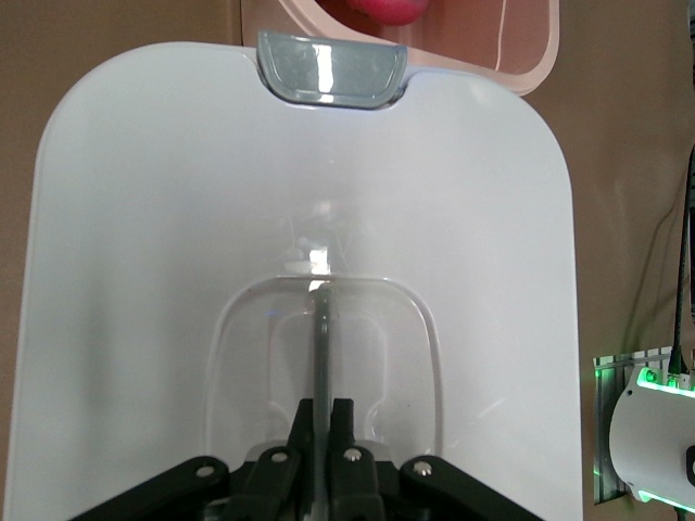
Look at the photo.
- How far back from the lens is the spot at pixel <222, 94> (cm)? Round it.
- roughly 18 centimeters
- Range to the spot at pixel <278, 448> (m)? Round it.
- roughly 0.12 meters
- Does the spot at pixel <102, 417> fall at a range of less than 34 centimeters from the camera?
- yes
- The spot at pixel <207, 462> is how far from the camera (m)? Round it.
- roughly 0.11 meters
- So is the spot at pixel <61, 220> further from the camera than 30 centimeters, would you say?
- no
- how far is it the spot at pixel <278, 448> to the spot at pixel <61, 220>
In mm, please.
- roughly 120 millimeters
